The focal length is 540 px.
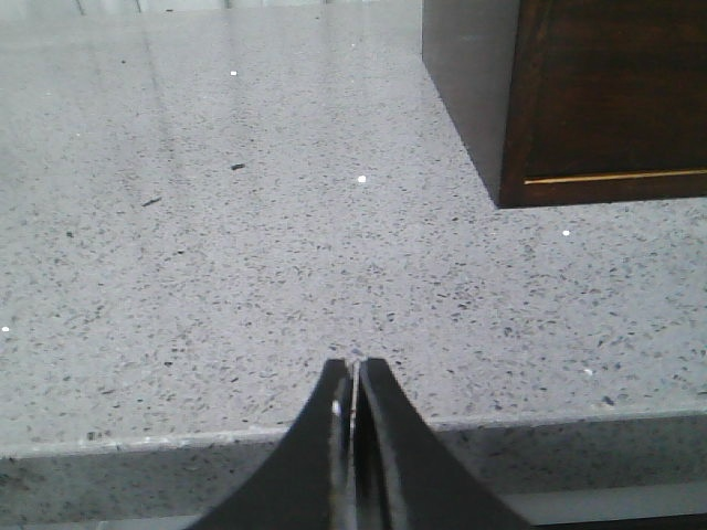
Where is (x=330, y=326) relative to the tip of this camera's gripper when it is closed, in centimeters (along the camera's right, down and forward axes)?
(-0.8, -0.2, 8.6)

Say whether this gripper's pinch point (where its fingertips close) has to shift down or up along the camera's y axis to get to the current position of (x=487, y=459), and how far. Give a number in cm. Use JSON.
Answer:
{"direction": "down", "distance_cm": 3.3}

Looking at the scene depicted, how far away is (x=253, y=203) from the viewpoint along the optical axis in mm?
280

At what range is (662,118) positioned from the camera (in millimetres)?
236

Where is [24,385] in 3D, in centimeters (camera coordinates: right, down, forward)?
(-11.2, 4.9, 18.7)

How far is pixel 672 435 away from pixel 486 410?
55mm

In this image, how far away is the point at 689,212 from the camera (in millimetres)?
248

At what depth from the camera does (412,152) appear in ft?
1.05

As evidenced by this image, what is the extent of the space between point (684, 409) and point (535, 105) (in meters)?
0.13

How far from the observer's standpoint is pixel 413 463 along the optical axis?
0.247ft

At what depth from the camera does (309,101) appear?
40.3 centimetres

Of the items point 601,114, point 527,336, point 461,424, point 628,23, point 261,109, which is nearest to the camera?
point 461,424

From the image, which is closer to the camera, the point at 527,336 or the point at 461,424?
the point at 461,424

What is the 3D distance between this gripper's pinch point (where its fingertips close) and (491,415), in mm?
68

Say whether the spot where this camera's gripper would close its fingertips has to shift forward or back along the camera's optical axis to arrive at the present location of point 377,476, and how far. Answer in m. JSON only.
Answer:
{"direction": "back", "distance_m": 0.039}

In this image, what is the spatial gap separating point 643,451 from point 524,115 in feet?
0.44

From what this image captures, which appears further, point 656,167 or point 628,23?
point 656,167

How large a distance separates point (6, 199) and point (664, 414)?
32.1 cm

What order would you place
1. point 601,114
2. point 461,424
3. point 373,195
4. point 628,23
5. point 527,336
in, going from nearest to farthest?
point 461,424 < point 527,336 < point 628,23 < point 601,114 < point 373,195

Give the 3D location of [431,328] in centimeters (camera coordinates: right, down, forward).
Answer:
(2.8, 3.1, 19.8)

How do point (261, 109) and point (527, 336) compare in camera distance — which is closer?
point (527, 336)

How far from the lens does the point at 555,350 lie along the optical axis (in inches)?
7.33

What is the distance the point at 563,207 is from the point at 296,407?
16.0cm

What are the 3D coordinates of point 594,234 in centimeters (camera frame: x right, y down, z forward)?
(10.5, -0.4, 23.9)

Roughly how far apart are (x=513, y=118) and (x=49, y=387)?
0.20m

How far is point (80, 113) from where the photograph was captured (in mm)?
404

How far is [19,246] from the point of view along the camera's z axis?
0.26 meters
